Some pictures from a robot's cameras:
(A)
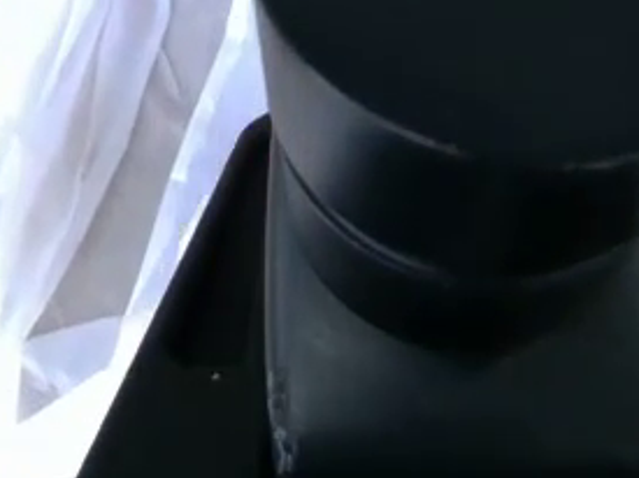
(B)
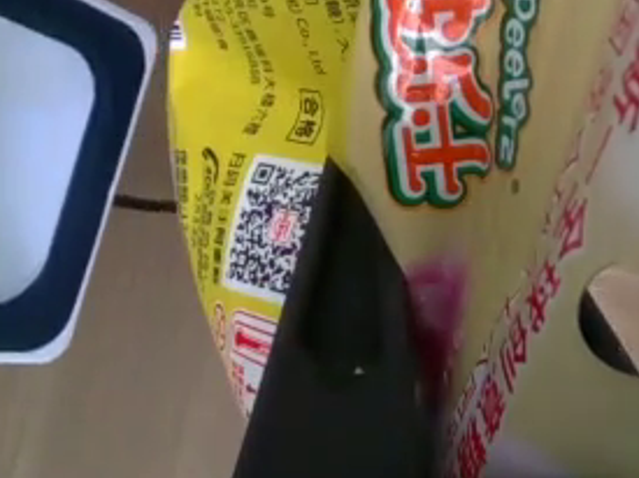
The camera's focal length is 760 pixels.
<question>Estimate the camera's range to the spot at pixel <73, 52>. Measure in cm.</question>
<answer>~16.9 centimeters</answer>
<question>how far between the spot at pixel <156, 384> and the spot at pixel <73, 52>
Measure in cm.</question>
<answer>~19.2 centimeters</answer>
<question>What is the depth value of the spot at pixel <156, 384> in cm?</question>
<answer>~33.1 centimeters</answer>
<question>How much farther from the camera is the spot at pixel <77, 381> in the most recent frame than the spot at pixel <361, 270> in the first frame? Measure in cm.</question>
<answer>22.6 centimeters</answer>
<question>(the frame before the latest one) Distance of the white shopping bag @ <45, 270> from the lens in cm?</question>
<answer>~35.6 centimeters</answer>
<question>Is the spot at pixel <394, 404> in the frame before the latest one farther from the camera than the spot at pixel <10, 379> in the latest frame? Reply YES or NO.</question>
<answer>NO</answer>
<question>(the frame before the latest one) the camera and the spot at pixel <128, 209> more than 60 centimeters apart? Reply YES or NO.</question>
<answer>NO</answer>
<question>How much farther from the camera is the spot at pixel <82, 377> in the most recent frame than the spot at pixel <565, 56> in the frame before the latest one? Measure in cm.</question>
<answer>24.6 centimeters</answer>
